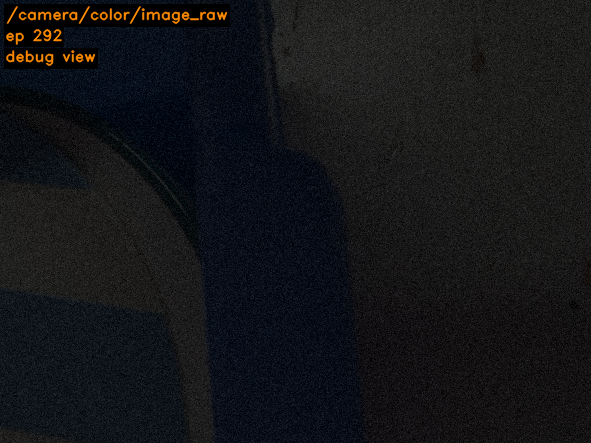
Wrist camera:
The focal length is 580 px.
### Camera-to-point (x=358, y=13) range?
The distance from the camera to point (x=358, y=13) is 19.4 centimeters.

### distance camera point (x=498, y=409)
The estimated depth of point (x=498, y=409) from the camera is 16.1 centimeters.

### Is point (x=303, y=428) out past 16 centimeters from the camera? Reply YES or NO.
NO

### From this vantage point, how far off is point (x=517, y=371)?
From where the picture was taken, point (x=517, y=371) is about 16.2 centimeters away.

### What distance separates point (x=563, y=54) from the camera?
Relative to the camera, point (x=563, y=54) sits at a depth of 18.0 centimeters.

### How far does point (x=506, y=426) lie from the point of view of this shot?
Point (x=506, y=426) sits 16.0 centimeters from the camera.

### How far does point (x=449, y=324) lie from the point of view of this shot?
Looking through the camera, point (x=449, y=324) is about 16.8 centimeters away.

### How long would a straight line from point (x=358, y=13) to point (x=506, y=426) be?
Measured point to point, point (x=358, y=13) and point (x=506, y=426) are 12.1 centimeters apart.

